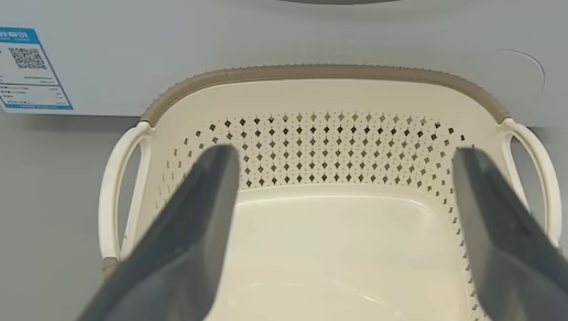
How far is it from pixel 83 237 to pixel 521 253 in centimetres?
48.4

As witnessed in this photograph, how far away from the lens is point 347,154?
1.645 ft

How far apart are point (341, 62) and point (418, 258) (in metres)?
0.19

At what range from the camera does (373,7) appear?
424 millimetres

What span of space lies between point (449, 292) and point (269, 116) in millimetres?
217

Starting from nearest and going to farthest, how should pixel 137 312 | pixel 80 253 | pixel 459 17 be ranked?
pixel 137 312, pixel 459 17, pixel 80 253

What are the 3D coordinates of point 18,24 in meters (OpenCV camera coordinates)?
(-0.216, -0.111, 0.462)

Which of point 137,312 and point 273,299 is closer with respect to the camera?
point 137,312

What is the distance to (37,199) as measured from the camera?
1.743ft

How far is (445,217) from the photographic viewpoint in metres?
0.50

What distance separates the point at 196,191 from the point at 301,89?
0.36 m

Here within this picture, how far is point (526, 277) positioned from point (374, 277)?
0.42 meters

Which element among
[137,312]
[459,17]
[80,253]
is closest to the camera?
[137,312]

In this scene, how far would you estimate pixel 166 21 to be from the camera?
0.45m

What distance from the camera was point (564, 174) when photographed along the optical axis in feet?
1.78

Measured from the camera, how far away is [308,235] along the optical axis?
50.2 cm

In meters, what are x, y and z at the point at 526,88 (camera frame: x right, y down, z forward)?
(0.234, -0.067, 0.495)

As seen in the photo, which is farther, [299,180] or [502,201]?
[299,180]

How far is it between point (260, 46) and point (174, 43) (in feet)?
0.24

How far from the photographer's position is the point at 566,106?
1.686 ft

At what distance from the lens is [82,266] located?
19.36 inches

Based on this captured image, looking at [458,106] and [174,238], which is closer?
[174,238]

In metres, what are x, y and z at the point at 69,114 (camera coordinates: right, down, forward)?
(-0.221, -0.049, 0.592)
